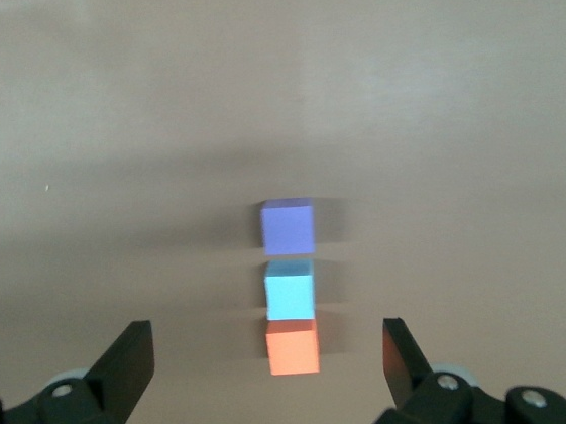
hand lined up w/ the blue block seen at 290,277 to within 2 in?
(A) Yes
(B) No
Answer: B
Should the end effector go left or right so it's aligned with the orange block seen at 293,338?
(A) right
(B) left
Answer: A
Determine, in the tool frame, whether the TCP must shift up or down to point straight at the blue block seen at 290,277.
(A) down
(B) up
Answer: A
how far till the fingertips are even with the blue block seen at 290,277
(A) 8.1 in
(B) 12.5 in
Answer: B
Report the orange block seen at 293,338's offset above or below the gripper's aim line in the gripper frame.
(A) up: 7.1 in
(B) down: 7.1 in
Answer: B
